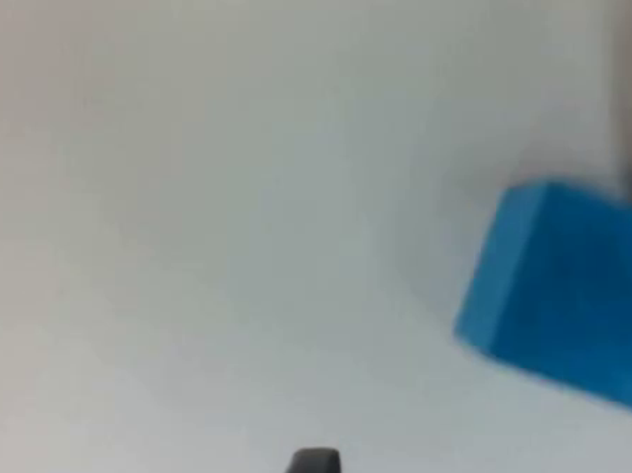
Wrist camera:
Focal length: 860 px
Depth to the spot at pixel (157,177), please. 0.253 meters
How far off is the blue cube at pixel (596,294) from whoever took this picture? 0.207 meters
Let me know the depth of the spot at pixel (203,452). 0.253 meters
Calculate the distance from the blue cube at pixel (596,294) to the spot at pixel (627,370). 0.020 meters
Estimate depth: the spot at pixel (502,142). 0.253 meters
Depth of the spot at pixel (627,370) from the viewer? 0.206 meters
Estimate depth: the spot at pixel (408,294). 0.253 meters
